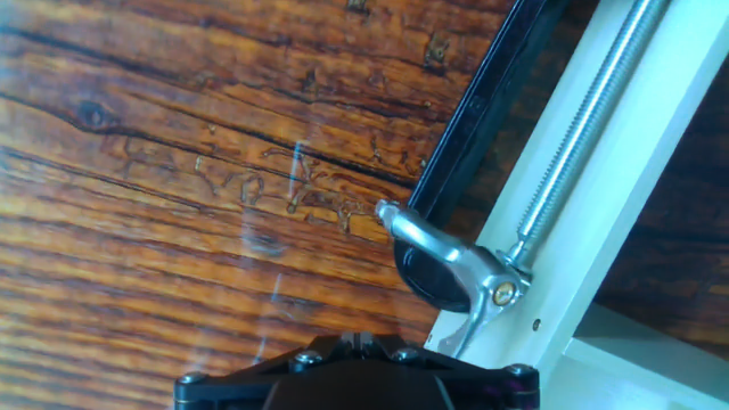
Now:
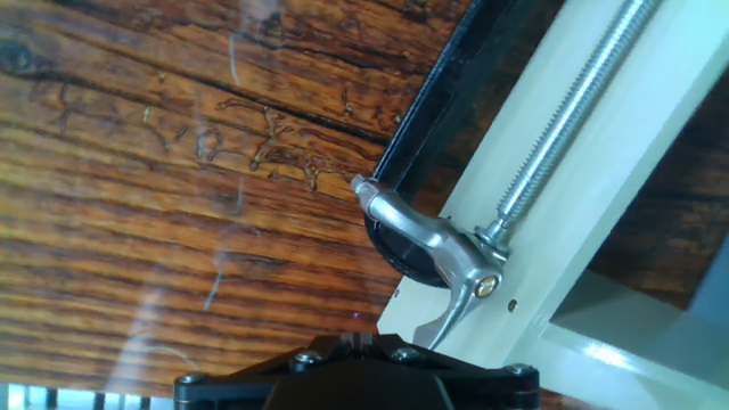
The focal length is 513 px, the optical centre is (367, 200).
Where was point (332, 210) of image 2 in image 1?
[363, 251]
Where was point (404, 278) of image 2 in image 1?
[437, 319]
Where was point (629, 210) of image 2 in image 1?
[663, 251]
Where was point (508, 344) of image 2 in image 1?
[532, 361]
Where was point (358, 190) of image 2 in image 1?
[382, 214]
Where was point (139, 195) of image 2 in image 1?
[188, 237]
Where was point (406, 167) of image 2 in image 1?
[431, 204]
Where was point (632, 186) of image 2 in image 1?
[639, 196]
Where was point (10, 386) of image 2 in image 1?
out of view
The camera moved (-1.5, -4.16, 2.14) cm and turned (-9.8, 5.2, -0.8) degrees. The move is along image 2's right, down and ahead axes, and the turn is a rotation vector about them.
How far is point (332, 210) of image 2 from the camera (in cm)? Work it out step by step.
Same point in image 1: (363, 251)
Lens distortion: small
Corrected for the turn = (363, 251) rotated by (9.8, -5.2, 0.8) degrees = (316, 163)
Shift in y = 163 - 210 = -47 px
Pixels from centre = 163 - 200 = -37 px
Depth = (focal length * move down - pixels from centre * move ahead) / shift = (513 * (-4.16) - (-37) * 2.14) / (-47) = (-2134.08 - (-79.18)) / (-47) = -2054.9 / (-47) = 43.7 cm
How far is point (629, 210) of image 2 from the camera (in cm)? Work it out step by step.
Same point in image 1: (663, 251)
Lens distortion: small
Corrected for the turn = (663, 251) rotated by (9.8, -5.2, 0.8) degrees = (603, 166)
Shift in y = 166 - 210 = -44 px
Pixels from centre = 166 - 200 = -34 px
Depth = (focal length * move down - pixels from centre * move ahead) / shift = (513 * (-4.16) - (-34) * 2.14) / (-44) = (-2134.08 - (-72.76)) / (-44) = -2061.32 / (-44) = 46.8 cm
